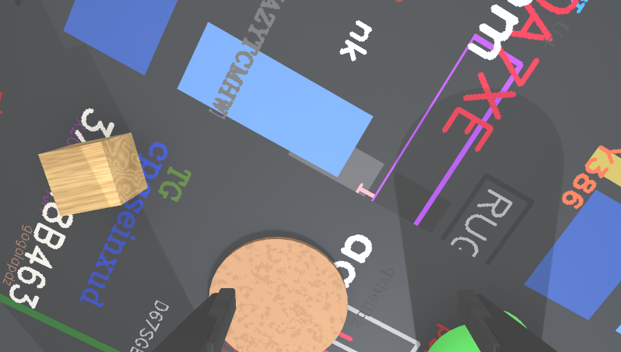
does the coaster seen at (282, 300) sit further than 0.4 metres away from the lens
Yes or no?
No.

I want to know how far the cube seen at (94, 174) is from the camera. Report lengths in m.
0.238 metres.

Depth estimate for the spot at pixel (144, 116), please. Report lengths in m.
0.267 metres.

